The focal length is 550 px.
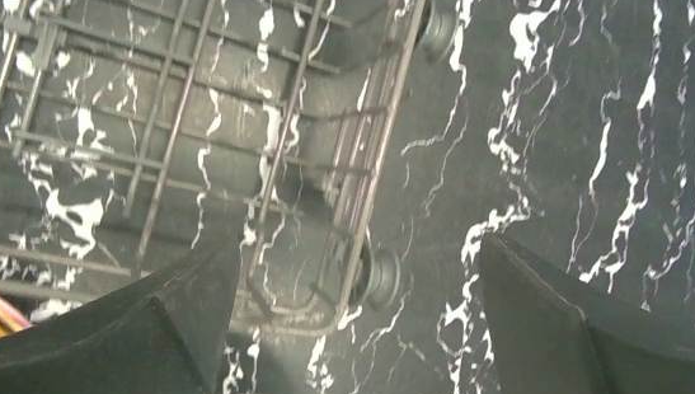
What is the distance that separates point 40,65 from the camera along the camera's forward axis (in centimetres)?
27.0

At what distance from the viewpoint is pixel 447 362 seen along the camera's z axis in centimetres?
38.5

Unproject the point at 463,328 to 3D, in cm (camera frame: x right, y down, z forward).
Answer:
(8.1, 9.2, 38.7)

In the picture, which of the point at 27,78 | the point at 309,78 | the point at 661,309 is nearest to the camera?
the point at 27,78

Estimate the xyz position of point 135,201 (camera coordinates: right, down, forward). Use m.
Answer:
(-0.115, 0.002, 0.304)

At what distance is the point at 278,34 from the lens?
1.055ft

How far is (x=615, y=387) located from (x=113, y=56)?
0.953 feet

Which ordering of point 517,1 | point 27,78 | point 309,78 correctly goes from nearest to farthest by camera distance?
point 27,78, point 309,78, point 517,1

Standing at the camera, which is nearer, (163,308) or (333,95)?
(163,308)

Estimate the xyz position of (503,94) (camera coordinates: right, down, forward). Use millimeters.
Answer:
(109, -72, 379)

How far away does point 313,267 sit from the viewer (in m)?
0.344

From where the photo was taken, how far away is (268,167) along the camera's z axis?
0.328m

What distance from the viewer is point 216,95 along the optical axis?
31.3cm

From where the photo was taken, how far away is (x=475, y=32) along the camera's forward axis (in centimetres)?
36.6

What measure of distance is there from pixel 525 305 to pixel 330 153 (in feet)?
0.793

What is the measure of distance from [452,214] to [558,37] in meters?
0.152

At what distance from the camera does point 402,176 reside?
0.358m

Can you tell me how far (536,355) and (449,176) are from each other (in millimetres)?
276

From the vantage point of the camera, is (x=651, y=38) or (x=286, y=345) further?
(x=651, y=38)

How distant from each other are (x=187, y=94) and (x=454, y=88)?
0.173m

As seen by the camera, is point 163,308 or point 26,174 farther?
point 26,174

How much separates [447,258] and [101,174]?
22.2 centimetres

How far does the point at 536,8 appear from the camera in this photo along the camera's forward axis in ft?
1.252
